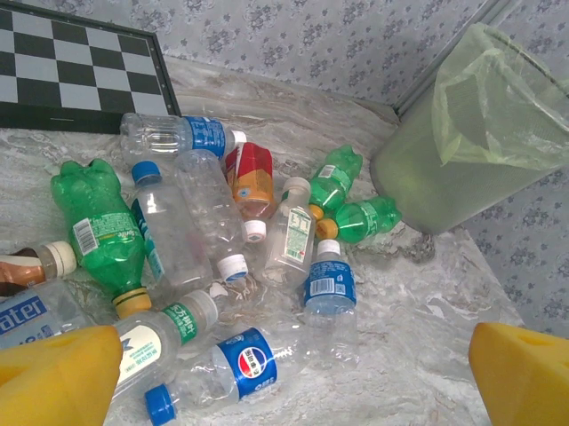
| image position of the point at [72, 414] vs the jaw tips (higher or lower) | Lower. |
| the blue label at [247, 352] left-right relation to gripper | Left. |
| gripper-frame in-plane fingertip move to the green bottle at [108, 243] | 16.8 centimeters to the left, then 8.8 centimeters down. |
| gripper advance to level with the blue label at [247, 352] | 16.4 centimeters. |
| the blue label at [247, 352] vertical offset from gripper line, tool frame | 18.2 centimeters down. |
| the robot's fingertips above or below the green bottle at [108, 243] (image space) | Below. |
